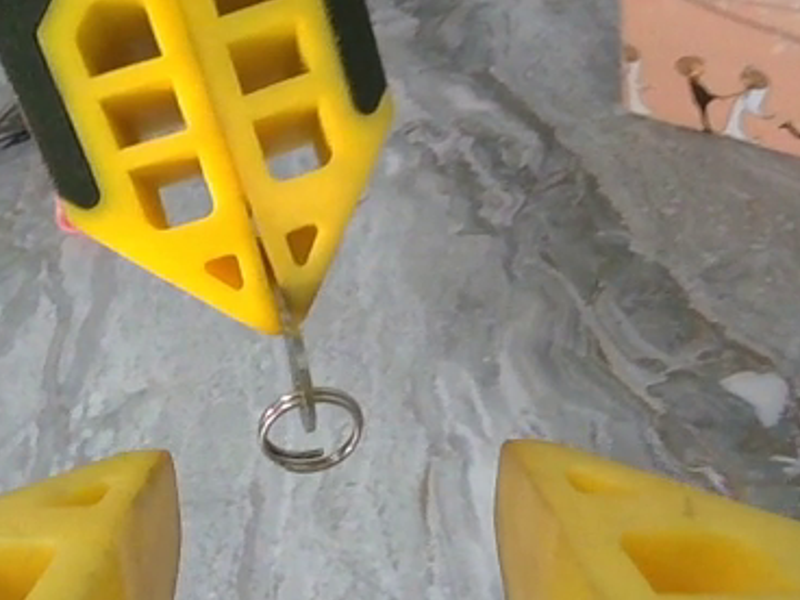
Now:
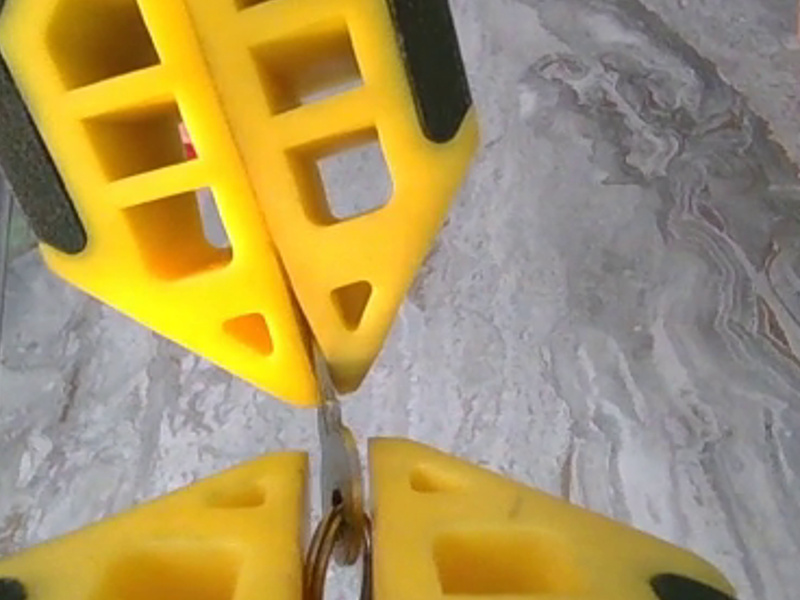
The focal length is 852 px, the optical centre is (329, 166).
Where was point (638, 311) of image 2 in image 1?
[487, 344]
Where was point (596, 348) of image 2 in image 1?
[451, 378]
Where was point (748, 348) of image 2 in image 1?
[578, 371]
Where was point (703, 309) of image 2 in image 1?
[541, 340]
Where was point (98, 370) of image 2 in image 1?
out of view
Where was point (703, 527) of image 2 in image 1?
hidden
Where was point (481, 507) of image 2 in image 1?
on the gripper
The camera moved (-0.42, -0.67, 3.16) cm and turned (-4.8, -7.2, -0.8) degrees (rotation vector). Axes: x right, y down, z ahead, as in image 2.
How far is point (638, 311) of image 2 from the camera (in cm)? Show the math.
In image 1: (487, 344)
Lens distortion: small
Corrected for the turn = (487, 344) rotated by (4.8, 7.2, 0.8) degrees = (596, 278)
Disparity in x = 596 − 638 = -42 px
Pixels from centre = 596 − 329 = 267 px
Depth = (focal length × move right − pixels from centre × move ahead) ÷ disparity = (852 × (-0.42) − 267 × 3.16) ÷ (-42) = (-357.84 − 843.72) ÷ (-42) = -1201.56 ÷ (-42) = 28.6 cm
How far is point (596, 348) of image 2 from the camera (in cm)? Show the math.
In image 1: (451, 378)
Lens distortion: small
Corrected for the turn = (451, 378) rotated by (4.8, 7.2, 0.8) degrees = (557, 310)
Disparity in x = 557 − 596 = -39 px
Pixels from centre = 557 − 329 = 228 px
Depth = (focal length × move right − pixels from centre × move ahead) ÷ disparity = (852 × (-0.42) − 228 × 3.16) ÷ (-39) = (-357.84 − 720.48) ÷ (-39) = -1078.32 ÷ (-39) = 27.6 cm
